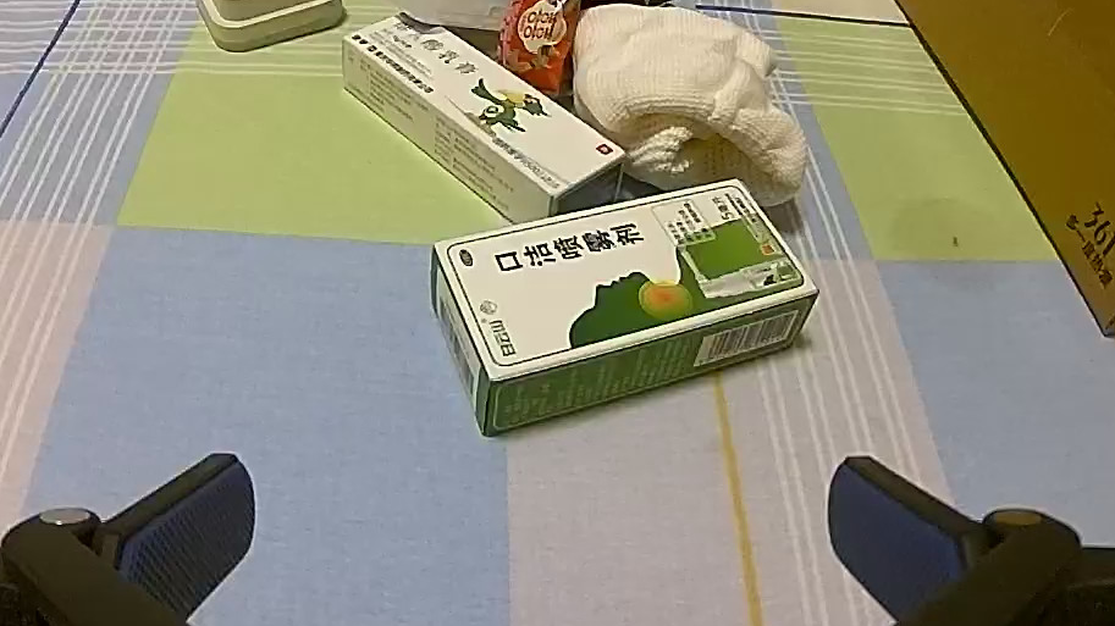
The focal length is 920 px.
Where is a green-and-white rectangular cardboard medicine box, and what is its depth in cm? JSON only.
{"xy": [563, 314], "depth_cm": 27.7}
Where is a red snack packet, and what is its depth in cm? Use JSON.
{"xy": [536, 33], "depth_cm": 37.1}
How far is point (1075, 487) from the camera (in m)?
0.283
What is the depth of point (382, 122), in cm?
37.9
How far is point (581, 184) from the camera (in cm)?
32.7
